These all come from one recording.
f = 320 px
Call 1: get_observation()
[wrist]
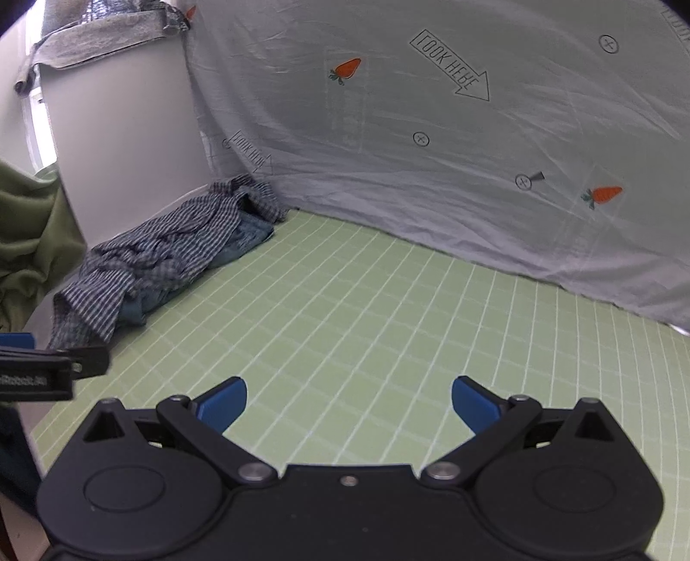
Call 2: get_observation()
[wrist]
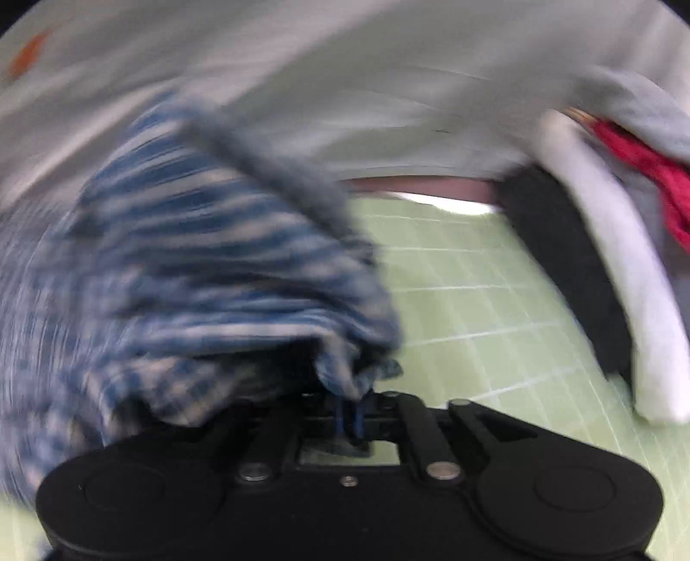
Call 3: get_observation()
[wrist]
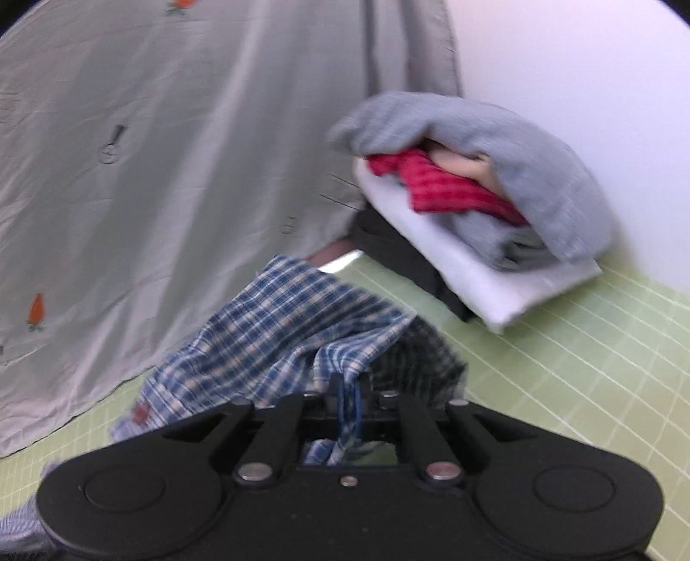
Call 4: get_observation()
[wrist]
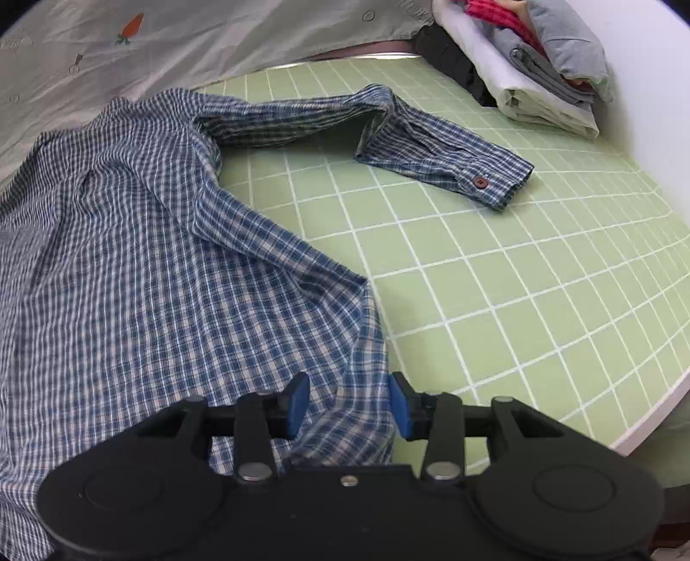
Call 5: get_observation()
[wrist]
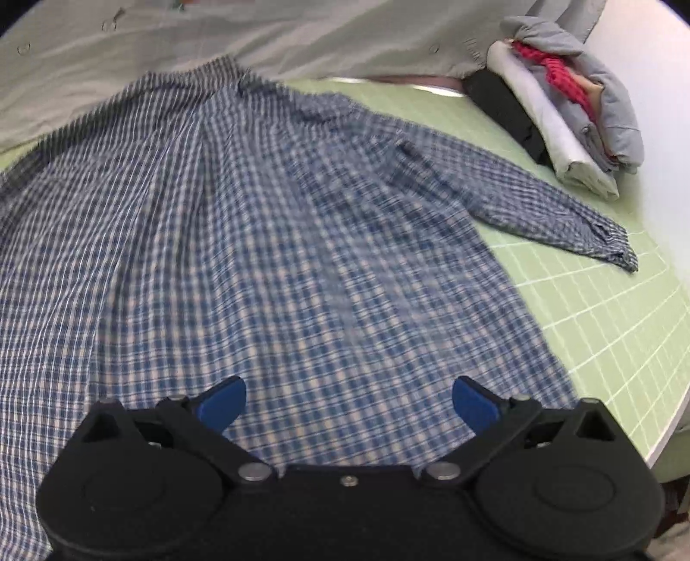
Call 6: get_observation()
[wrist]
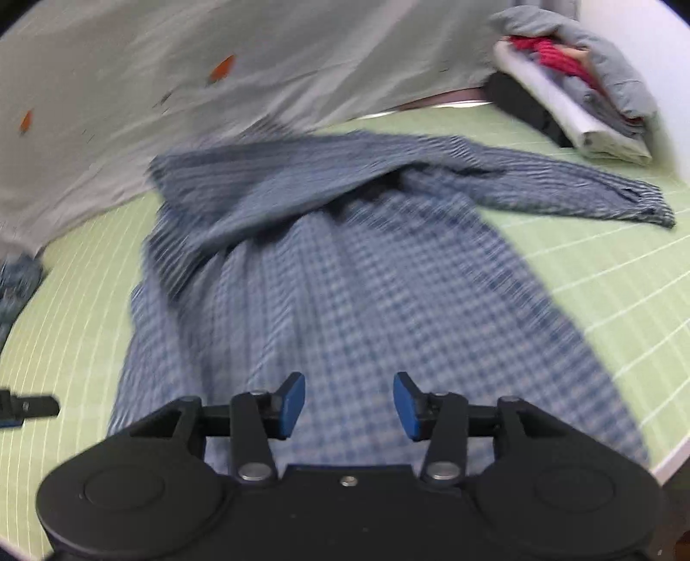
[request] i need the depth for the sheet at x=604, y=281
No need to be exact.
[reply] 240 millimetres
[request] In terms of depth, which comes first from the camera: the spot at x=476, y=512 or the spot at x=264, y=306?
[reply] The spot at x=476, y=512
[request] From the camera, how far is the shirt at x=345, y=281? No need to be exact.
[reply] 271 millimetres
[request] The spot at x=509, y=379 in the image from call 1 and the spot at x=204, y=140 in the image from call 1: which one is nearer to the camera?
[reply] The spot at x=509, y=379 in the image from call 1
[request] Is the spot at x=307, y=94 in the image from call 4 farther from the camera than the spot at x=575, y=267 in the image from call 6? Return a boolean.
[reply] True
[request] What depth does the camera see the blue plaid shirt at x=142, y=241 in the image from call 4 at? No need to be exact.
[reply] 239 millimetres
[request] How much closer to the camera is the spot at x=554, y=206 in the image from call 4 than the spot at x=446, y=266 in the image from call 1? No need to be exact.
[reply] 247 millimetres
